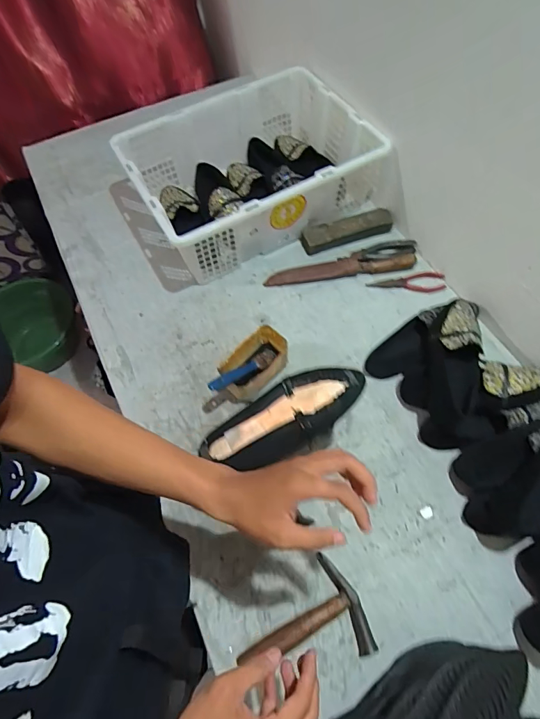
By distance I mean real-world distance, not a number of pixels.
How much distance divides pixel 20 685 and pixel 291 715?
0.731 feet

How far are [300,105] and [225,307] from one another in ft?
1.634

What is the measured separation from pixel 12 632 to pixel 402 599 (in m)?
0.520

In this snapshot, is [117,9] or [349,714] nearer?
[349,714]

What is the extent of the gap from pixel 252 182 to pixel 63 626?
85.3cm

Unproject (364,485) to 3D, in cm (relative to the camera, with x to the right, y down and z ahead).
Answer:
(9.2, 12.2, 40.1)

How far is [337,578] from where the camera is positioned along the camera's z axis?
0.598 metres

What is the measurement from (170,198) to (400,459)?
2.358 ft

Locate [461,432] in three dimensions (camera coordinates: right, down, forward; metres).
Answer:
(0.303, 0.117, 0.660)

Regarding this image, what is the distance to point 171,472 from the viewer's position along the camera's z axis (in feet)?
1.363

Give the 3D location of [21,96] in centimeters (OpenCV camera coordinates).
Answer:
(-64.8, -68.8, 108.6)

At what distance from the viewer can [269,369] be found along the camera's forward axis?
70.9 cm

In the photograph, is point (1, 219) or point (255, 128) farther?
point (1, 219)

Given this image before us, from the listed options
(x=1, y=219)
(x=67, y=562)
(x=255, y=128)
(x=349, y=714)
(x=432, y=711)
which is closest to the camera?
(x=67, y=562)

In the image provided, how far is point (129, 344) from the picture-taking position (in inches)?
31.34

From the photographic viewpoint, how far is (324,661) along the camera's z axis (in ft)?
1.865

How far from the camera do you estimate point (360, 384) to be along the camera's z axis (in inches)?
21.47

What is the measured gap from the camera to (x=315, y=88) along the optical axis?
87.0cm

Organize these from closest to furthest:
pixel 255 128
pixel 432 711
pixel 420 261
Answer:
pixel 432 711 → pixel 420 261 → pixel 255 128

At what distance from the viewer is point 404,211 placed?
2.850ft

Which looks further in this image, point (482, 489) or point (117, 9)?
point (117, 9)

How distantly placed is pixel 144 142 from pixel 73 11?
0.475 metres

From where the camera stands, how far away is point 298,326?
2.682ft
